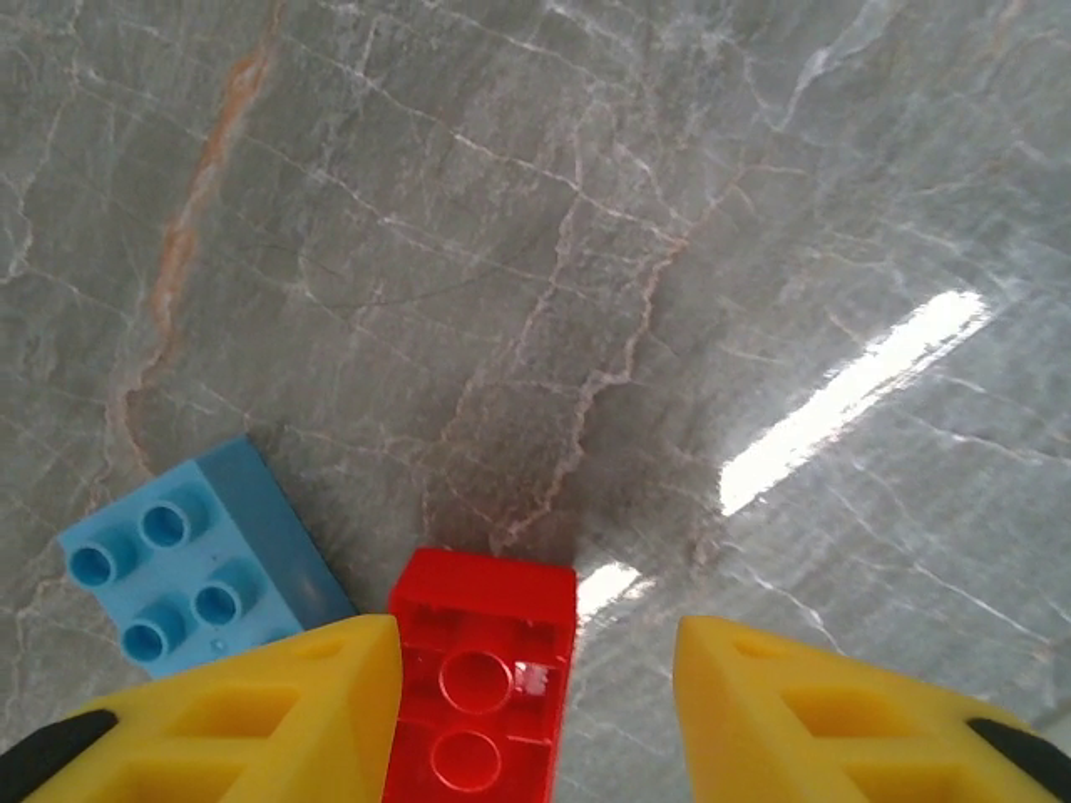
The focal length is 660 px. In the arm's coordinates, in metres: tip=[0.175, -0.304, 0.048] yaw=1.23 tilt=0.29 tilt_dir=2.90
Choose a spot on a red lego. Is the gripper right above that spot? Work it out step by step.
Red lego: pixel (482, 670)
Spot straight below the gripper: (540, 585)
Gap right in the picture ~ -0.010 m
Gap up in the picture ~ -0.015 m
Picture right, in the arm's axes = (cos(yaw), sin(yaw)) = (cos(1.23), sin(1.23)) = (0.334, 0.942)
Picture up, in the arm's axes = (-sin(yaw), cos(yaw)) = (-0.942, 0.334)
Move = gap right * picture right + gap up * picture up = -0.010 * (0.334, 0.942) + (-0.015) * (-0.942, 0.334) = (0.011, -0.014) m
Target = tip + move = (0.175, -0.304) + (0.011, -0.014) = (0.186, -0.318) m
Distance to move = sqrt(0.011**2 + (-0.014)**2) = 0.018 m
Lined up (within 0.02 m)? 0.018 < 0.02, so yes
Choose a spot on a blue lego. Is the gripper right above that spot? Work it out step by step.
Blue lego: pixel (184, 569)
Spot straight below the gripper: (540, 585)
Gap right in the picture ~ -0.064 m
Gap up in the picture ~ 0.003 m
Picture right, in the arm's axes = (cos(yaw), sin(yaw)) = (cos(1.23), sin(1.23)) = (0.334, 0.942)
Picture up, in the arm's axes = (-sin(yaw), cos(yaw)) = (-0.942, 0.334)
Move = gap right * picture right + gap up * picture up = -0.064 * (0.334, 0.942) + 0.003 * (-0.942, 0.334) = (-0.024, -0.059) m
Target = tip + move = (0.175, -0.304) + (-0.024, -0.059) = (0.151, -0.363) m
Distance to move = sqrt((-0.024)**2 + (-0.059)**2) = 0.064 m
Lined up (within 0.02 m)? 0.064 >= 0.02, so no
